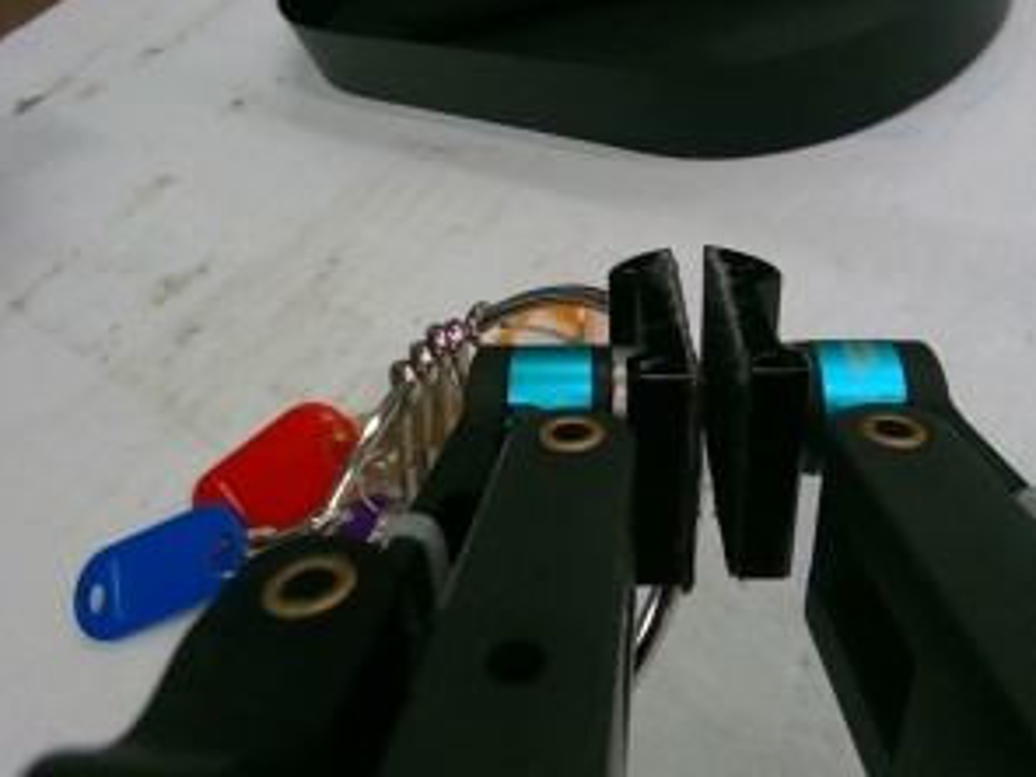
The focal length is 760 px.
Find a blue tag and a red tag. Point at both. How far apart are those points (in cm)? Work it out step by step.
Blue tag: at (155, 568), depth ≈ 17.1 cm
Red tag: at (271, 453), depth ≈ 17.9 cm
Difference in the image plane ≈ 3.4 cm
Depth difference = 17.9 - 17.1 = 0.8 cm
Distance = √(difference in the image plane² + depth difference²) = √(3.4² + 0.8²) = 3.5 cm
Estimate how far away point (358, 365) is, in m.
0.21
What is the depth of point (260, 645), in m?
0.05
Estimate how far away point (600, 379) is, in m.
0.09
